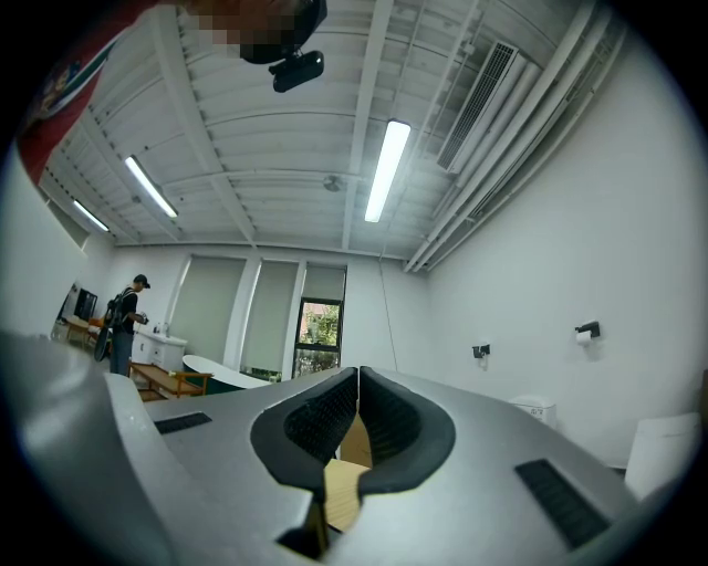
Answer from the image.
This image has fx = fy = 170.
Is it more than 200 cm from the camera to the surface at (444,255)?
yes
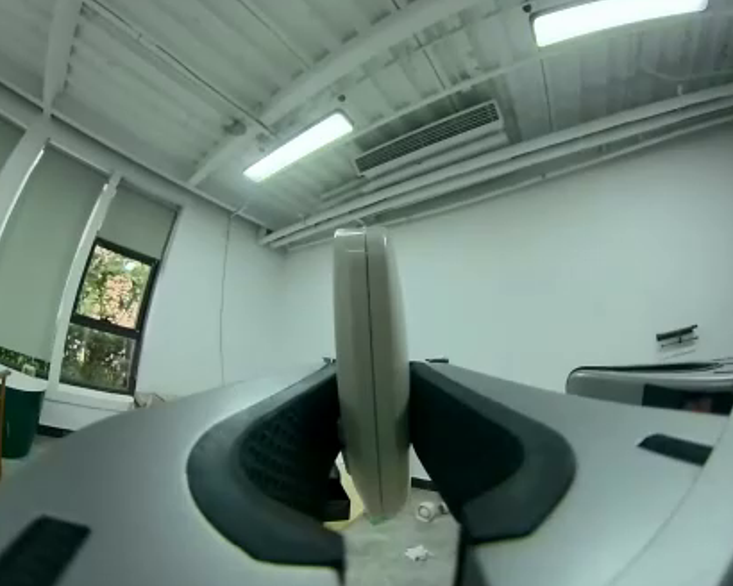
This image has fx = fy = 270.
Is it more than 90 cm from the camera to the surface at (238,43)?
yes
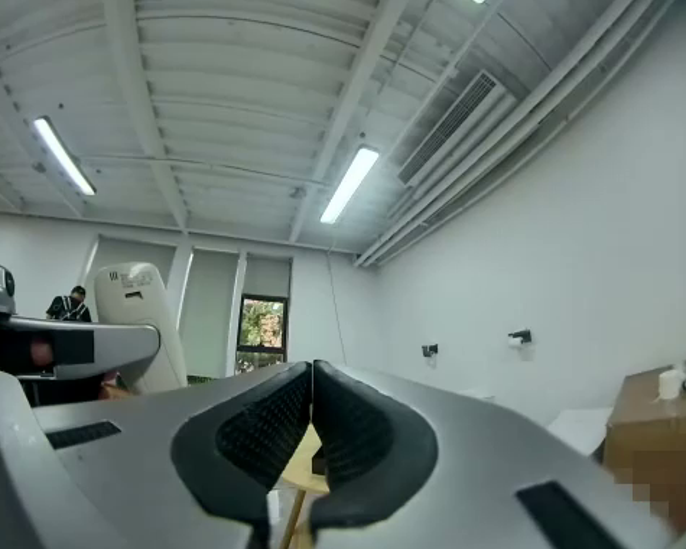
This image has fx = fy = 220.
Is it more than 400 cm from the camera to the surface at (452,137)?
no
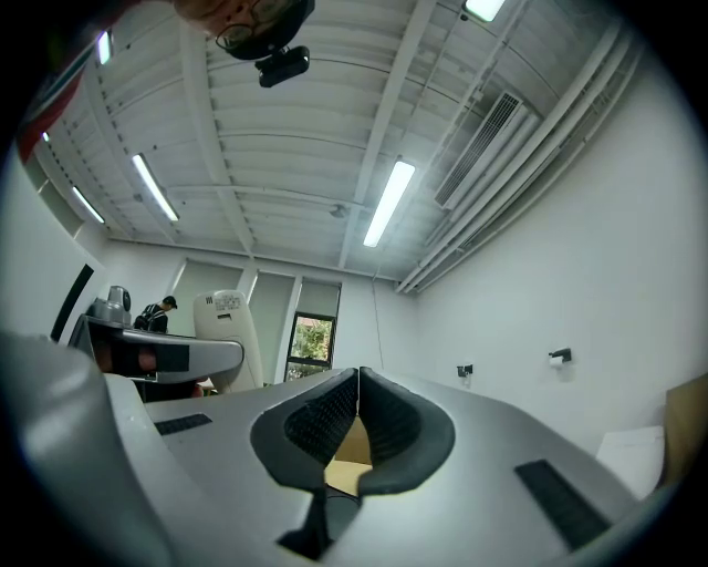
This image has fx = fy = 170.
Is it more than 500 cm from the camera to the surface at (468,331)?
no
